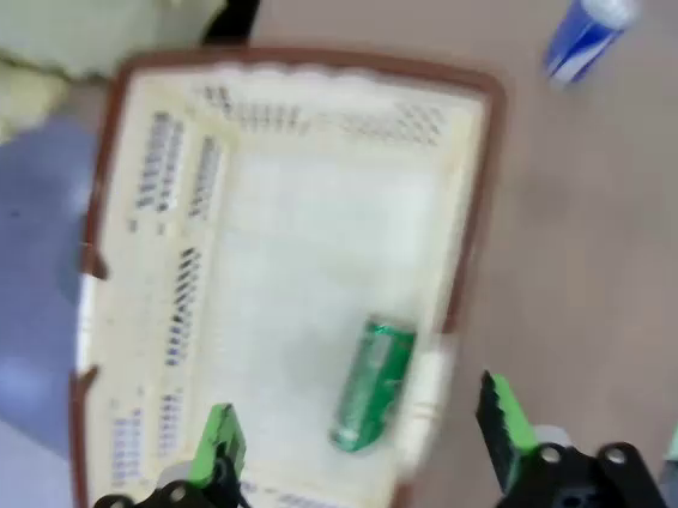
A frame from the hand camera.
**width of the green can (inches)? Tell me briefly.**
Just about 2.2 in.

